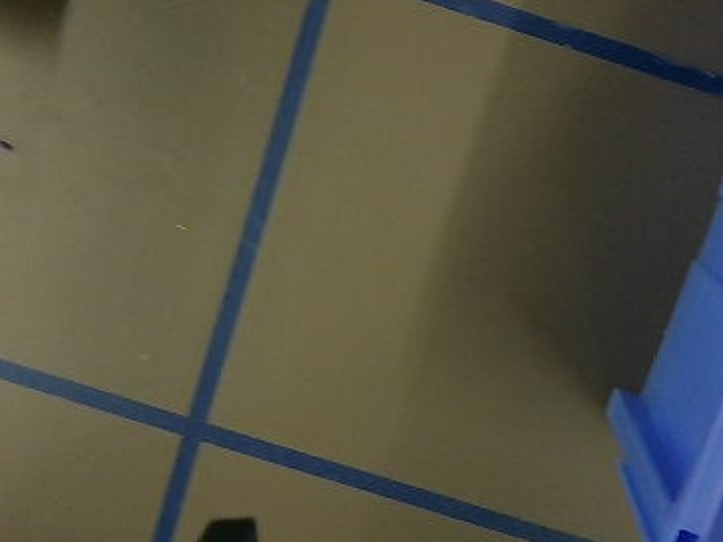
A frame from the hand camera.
If you measured straight from the spot at pixel (399, 365) to the spot at pixel (222, 279) with a ruler, what would you get in mm? 96 mm
How far does the camera sit from the spot at pixel (399, 365) in mm? 462 mm
How far is the spot at pixel (210, 361) away from the spot at pixel (132, 28) in mm? 165 mm
Looking at this photo, what's the depth of the spot at pixel (656, 192) in mm? 426 mm
What's the range from the camera to the spot at pixel (38, 270) in mm? 473 mm
